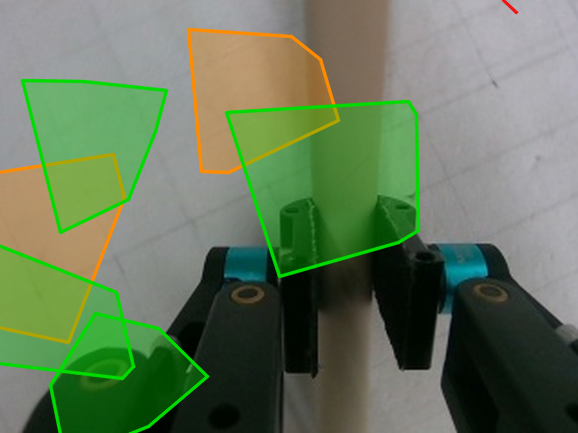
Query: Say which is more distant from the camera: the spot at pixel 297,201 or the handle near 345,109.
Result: the spot at pixel 297,201
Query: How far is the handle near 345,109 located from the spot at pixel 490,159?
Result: roughly 0.051 metres
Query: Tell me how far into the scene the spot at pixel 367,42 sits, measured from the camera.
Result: roughly 0.082 metres
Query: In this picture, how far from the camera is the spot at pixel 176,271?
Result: roughly 0.110 metres
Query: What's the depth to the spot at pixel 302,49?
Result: roughly 0.110 metres
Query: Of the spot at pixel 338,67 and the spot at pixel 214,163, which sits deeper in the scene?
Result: the spot at pixel 214,163
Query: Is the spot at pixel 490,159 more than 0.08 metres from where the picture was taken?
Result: yes
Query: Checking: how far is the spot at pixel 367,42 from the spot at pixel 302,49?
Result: roughly 0.032 metres
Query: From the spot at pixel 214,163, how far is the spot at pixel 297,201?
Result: roughly 0.026 metres
